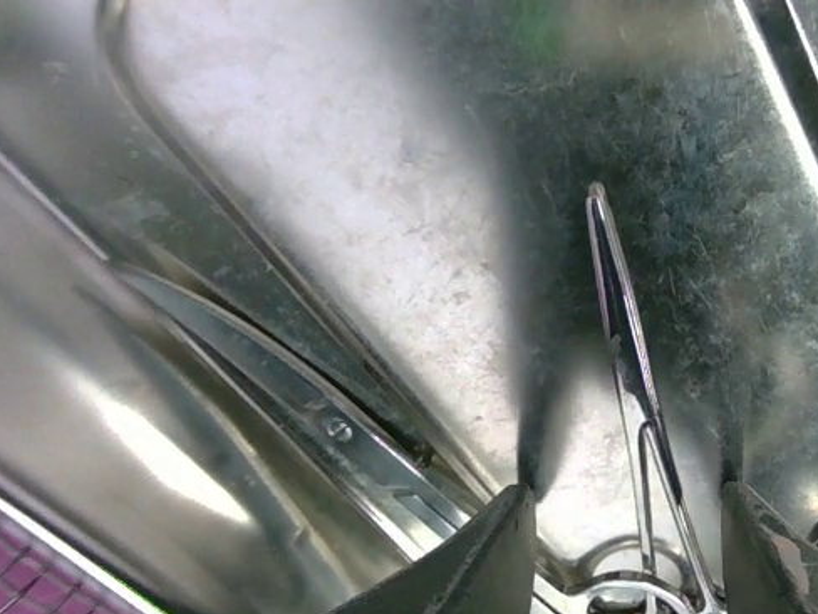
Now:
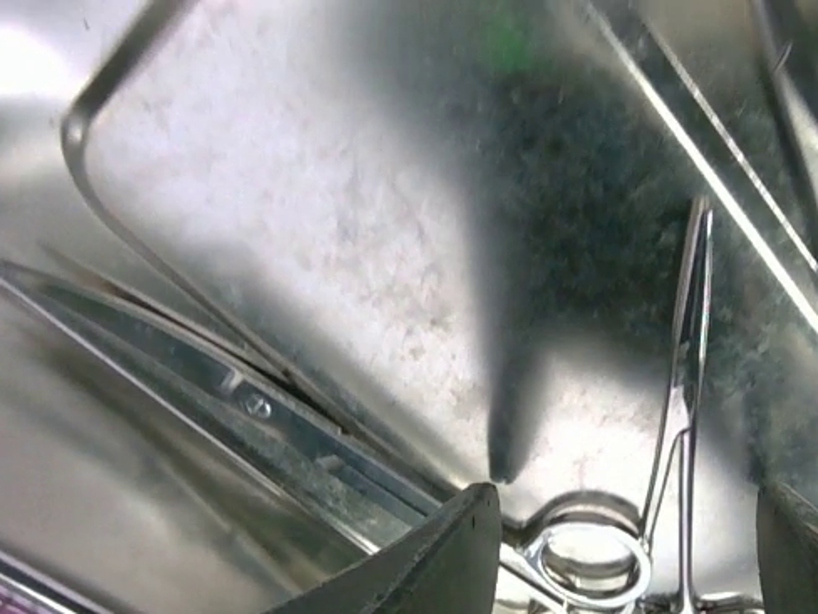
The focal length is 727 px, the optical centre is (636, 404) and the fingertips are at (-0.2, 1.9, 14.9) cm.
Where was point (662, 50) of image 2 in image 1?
[785, 5]
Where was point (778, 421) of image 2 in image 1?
out of view
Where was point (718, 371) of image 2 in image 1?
[774, 357]
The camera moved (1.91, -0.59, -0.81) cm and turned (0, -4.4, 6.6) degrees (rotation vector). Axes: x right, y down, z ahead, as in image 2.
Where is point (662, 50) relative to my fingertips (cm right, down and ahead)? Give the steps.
Match in image 1: (785, 5)
Lens distortion: small
Corrected for the turn = (785, 5) rotated by (0, 4.4, -6.6) degrees = (796, -20)
Disparity in x = 796 - 662 = 134 px
Pixels from centre = 796 - 636 = 160 px
Depth = (focal length * move right - pixels from centre * move ahead) / disparity = (727 * 1.91 - 160 * (-0.81)) / 134 = (1388.57 - (-129.6)) / 134 = 1518.17 / 134 = 11.3 cm
Right of the camera = (x - centre x) * depth / focal length = (662 - 636) * 11.3 / 727 = 0.4 cm
Down from the camera = (y - centre y) * depth / focal length = (50 - 404) * 11.3 / 727 = -5.5 cm
Offset = (right, down, depth) - fingertips = (0.4, -5.5, 11.3) - (-0.2, 1.9, 14.9) = (0.6, -7.4, -3.6) cm
If I closed now, would that point be between the fingertips? no
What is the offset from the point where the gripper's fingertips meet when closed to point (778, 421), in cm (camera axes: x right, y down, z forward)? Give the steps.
Match in image 1: out of view, so can't triangulate
Estimated depth ≈ 15.0 cm
Right of the camera = (x - centre x) * depth / focal length = (778 - 636) * 15.0 / 727 = 2.9 cm
Down from the camera = (y - centre y) * depth / focal length = (421 - 404) * 15.0 / 727 = 0.4 cm
Offset = (right, down, depth) - fingertips = (2.9, 0.4, 15.0) - (-0.2, 1.9, 14.9) = (3.1, -1.5, 0.1) cm
If I closed now, would that point be between the fingertips? maybe
